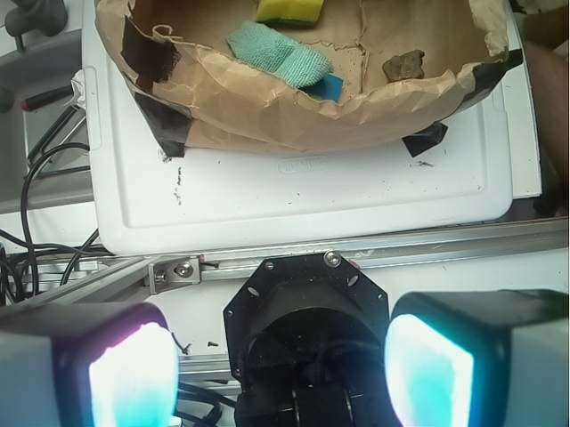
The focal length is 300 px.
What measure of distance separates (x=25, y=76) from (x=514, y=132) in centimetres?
57.0

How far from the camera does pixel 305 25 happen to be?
28.5 centimetres

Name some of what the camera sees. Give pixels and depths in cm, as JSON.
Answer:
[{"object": "aluminium rail", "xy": [428, 245], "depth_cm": 28.5}]

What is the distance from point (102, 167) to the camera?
0.987 ft

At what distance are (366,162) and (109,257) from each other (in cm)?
28.3

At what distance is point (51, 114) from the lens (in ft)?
1.067

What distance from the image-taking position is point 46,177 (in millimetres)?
321

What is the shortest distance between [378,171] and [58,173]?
35.1cm

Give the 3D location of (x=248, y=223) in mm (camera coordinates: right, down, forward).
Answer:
(-22, 6, 297)

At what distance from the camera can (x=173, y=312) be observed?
0.982ft

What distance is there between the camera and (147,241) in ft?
0.977

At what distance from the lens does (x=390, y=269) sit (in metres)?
0.287

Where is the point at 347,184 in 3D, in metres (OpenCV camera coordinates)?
(0.077, -0.033, 0.293)

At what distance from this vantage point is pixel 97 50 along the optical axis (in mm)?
308

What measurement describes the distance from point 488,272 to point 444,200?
8.6 cm
